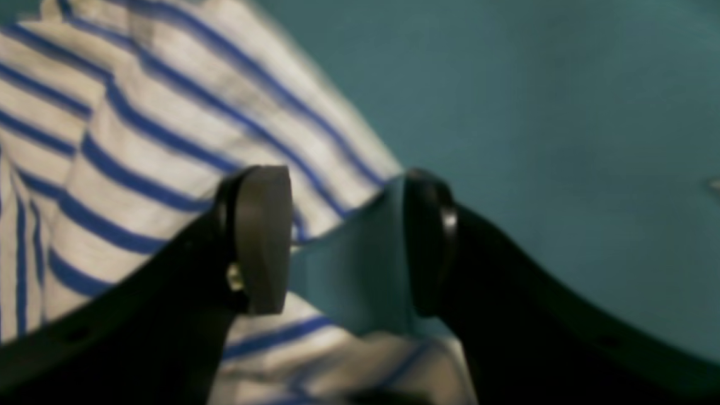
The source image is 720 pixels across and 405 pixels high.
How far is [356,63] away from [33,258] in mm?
168

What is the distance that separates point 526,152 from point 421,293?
0.200 feet

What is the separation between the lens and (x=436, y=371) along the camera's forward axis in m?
0.113

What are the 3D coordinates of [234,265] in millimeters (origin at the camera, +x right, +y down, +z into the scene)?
(-32, 16, 85)

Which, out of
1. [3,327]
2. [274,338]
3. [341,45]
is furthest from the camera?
[3,327]

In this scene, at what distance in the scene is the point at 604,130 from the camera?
0.114 metres

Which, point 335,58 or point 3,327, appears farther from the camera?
point 3,327

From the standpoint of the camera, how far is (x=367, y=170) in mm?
126

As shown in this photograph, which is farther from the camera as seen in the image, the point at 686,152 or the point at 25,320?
the point at 25,320

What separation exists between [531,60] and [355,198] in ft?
0.245

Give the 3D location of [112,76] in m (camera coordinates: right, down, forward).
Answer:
(-0.104, -0.053, 0.140)

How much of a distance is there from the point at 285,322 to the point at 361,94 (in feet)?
0.278

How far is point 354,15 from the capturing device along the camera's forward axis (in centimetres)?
12.9

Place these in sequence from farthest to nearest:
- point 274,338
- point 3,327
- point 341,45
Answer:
point 3,327 > point 341,45 > point 274,338

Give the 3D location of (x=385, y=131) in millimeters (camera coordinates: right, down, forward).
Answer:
(9, -26, 127)

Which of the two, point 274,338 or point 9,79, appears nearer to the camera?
point 274,338

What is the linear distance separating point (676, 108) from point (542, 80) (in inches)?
1.56

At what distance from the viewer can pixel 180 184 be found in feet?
0.418

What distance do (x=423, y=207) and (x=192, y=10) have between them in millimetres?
117

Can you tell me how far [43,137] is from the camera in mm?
145

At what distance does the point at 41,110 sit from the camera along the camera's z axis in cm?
14.6

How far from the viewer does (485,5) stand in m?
0.121

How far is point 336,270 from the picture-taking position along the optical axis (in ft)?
0.425
